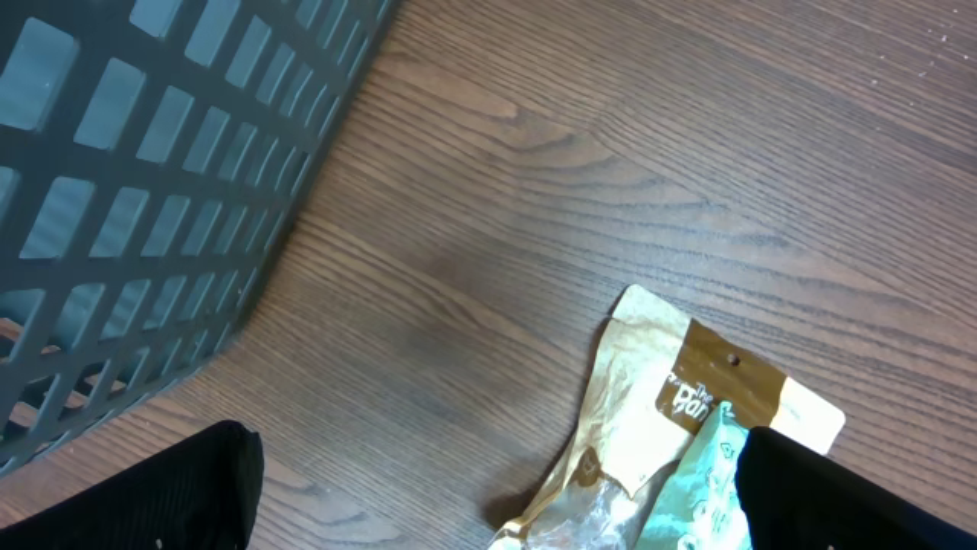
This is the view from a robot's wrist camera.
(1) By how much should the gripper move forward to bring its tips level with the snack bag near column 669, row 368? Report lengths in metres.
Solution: Roughly 0.166 m
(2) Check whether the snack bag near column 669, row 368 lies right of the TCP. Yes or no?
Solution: Yes
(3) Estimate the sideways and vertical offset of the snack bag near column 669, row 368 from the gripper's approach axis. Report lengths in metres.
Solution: 0.105 m right, 0.103 m down
